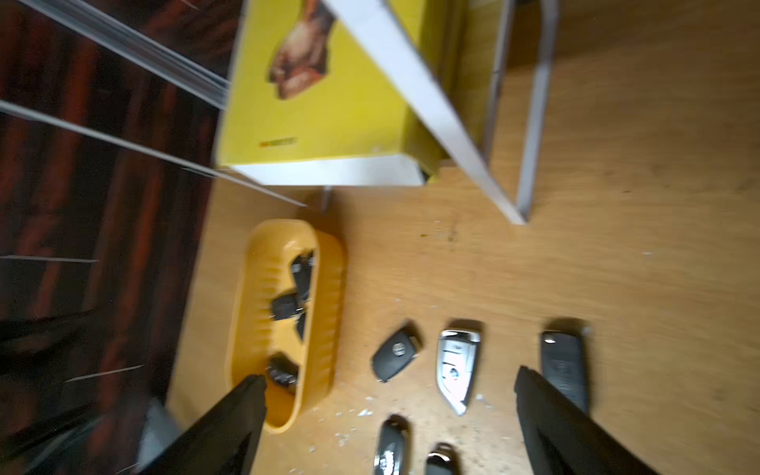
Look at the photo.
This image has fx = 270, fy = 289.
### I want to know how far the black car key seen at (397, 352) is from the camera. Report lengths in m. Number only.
0.300

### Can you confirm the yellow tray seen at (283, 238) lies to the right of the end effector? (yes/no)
no

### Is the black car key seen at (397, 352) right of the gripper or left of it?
right

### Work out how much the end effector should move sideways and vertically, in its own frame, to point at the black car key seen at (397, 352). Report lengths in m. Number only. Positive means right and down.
[0.013, 0.156]

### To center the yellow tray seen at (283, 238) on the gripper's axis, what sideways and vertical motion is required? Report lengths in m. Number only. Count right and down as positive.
[-0.168, 0.110]

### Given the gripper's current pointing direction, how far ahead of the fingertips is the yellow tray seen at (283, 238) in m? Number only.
0.321

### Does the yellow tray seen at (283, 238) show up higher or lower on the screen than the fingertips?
higher

